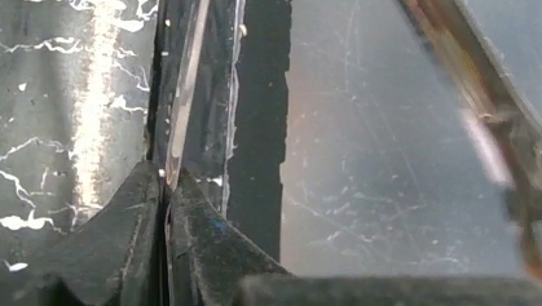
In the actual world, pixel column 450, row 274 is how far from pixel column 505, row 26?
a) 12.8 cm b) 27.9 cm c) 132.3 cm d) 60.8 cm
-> b
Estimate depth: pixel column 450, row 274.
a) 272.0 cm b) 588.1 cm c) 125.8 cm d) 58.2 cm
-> d
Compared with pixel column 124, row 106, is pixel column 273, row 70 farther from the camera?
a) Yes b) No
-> a
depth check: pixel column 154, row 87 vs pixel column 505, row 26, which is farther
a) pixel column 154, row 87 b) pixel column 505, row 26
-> b
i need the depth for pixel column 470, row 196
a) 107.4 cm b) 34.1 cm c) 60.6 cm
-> c
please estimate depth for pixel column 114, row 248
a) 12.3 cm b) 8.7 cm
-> b
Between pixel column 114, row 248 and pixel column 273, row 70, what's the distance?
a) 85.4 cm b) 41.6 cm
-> b
